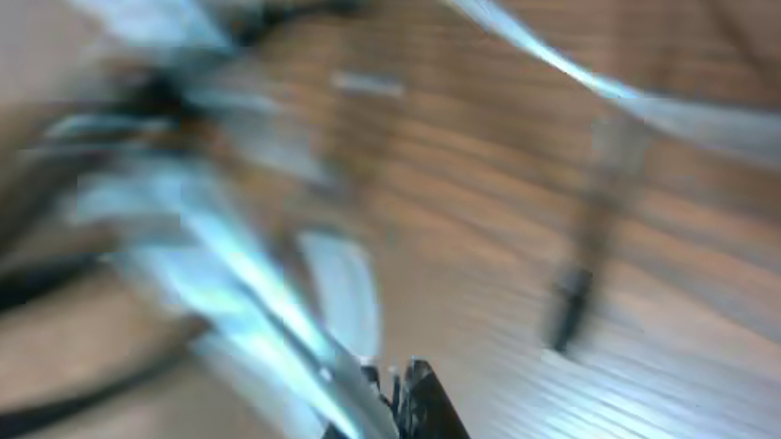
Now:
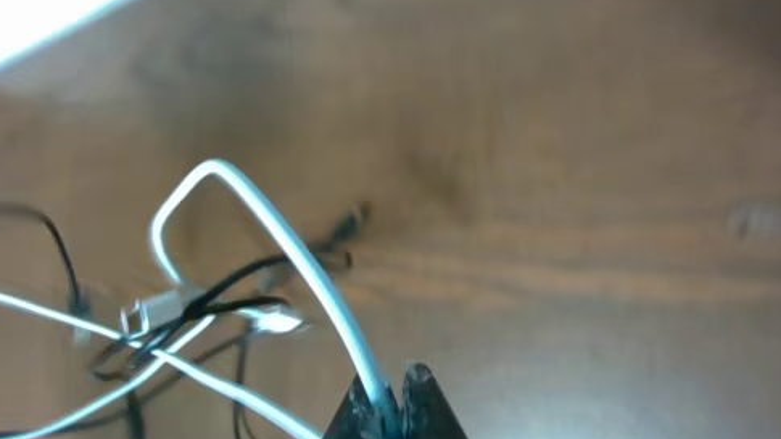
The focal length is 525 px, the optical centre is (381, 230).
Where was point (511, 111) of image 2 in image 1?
out of view
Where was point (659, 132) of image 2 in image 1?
out of view
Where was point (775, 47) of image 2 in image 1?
out of view
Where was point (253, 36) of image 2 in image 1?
out of view
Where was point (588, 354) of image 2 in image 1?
out of view
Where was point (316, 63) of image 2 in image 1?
out of view
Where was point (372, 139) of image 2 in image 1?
out of view
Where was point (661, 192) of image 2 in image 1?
out of view
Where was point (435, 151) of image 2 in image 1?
out of view
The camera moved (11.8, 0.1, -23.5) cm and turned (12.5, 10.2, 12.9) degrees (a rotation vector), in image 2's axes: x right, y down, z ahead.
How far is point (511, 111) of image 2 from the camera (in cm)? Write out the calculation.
Same point in image 1: out of view, so can't triangulate
Estimated depth ≈ 33.6 cm
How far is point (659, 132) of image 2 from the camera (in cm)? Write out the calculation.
Same point in image 1: out of view, so can't triangulate
Estimated depth ≈ 28.6 cm
